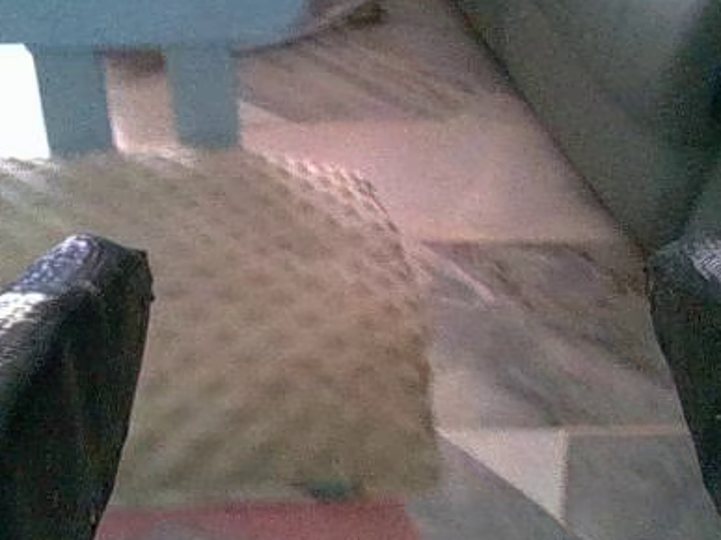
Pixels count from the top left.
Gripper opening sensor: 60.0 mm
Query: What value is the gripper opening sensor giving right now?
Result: The gripper opening sensor reads 60.0 mm.
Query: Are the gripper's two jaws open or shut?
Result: Open, spread wide apart
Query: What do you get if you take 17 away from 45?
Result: Taking 17 away from 45 leaves 28.
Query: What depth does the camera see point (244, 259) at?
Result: 0.410 metres.
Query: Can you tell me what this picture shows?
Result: A blurry close view between two dark gripper jaws shows a bumpy tan textured item with a reddish strip below it, resting near a patchwork-like surface and a blue-green object.
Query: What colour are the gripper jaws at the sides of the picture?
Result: The gripper jaws are black.
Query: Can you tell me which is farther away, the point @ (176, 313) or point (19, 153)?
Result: Point (19, 153).
